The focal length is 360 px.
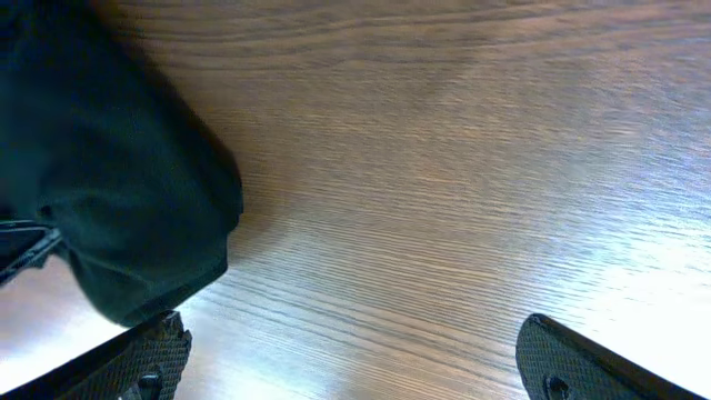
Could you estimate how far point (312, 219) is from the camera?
0.208 meters

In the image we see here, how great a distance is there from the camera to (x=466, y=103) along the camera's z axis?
15.2 cm

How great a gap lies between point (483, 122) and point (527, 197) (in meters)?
0.038

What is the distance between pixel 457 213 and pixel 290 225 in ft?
0.322

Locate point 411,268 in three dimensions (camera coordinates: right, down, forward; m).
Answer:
(0.032, 0.037, 0.194)

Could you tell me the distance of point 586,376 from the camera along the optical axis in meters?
0.069

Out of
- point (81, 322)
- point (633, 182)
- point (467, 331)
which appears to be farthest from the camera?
point (81, 322)

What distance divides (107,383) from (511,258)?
159 millimetres

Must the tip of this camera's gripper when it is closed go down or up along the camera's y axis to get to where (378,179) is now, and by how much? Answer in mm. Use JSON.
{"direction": "up", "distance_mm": 45}

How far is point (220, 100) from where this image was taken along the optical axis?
20.3cm

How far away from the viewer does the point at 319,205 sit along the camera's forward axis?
203mm

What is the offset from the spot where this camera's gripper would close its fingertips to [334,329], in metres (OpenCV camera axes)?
(-0.011, 0.050, 0.141)

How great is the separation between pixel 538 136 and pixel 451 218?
0.053 m

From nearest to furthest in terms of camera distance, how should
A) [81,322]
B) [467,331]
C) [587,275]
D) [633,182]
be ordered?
1. [633,182]
2. [587,275]
3. [467,331]
4. [81,322]

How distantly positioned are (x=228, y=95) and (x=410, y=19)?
107 millimetres

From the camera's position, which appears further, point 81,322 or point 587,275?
point 81,322

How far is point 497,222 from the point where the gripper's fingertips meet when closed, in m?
0.100

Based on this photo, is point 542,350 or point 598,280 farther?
point 598,280

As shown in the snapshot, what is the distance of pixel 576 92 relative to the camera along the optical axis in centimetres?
13.5

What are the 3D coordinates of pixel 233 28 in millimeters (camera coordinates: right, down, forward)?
(-60, -87, 183)

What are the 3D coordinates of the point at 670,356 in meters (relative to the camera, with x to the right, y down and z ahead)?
(0.139, 0.069, 0.157)

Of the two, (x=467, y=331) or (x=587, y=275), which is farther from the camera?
(x=467, y=331)

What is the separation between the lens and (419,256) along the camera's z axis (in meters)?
0.189

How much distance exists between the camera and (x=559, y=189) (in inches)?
5.89

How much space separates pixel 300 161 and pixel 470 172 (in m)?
0.089

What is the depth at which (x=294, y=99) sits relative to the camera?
0.603 feet

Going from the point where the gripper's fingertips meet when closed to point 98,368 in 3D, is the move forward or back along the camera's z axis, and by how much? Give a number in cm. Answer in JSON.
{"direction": "back", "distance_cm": 3.2}
